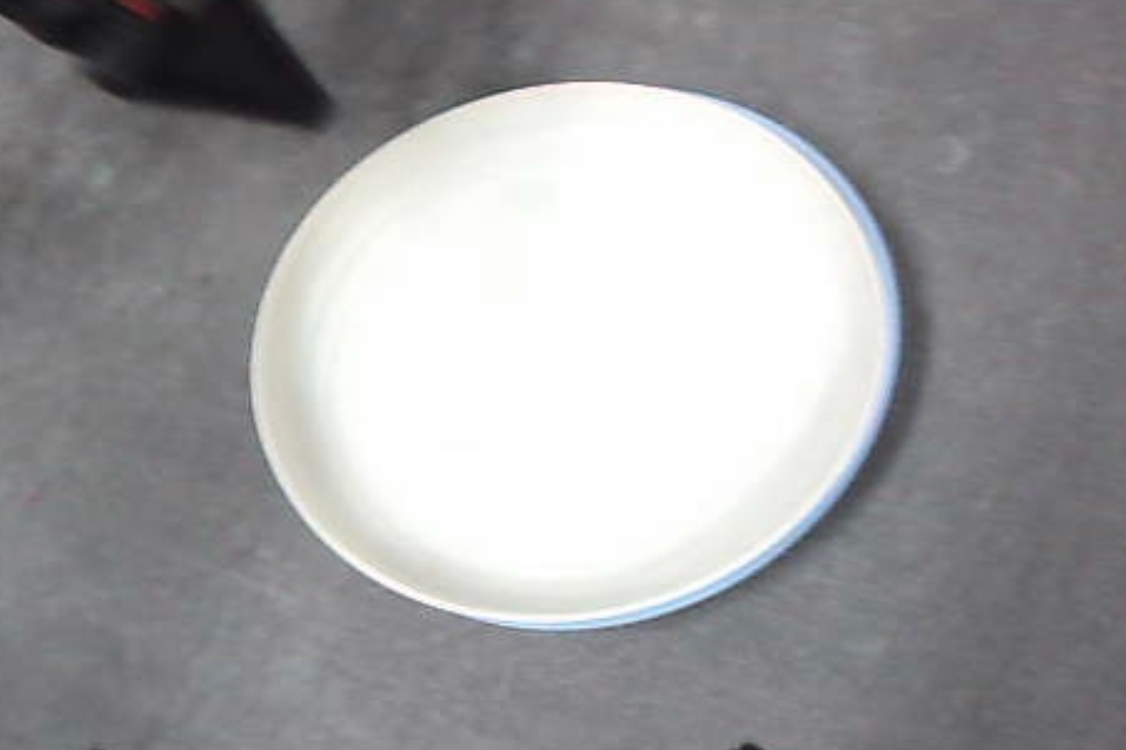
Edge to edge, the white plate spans twenty-two centimetres.
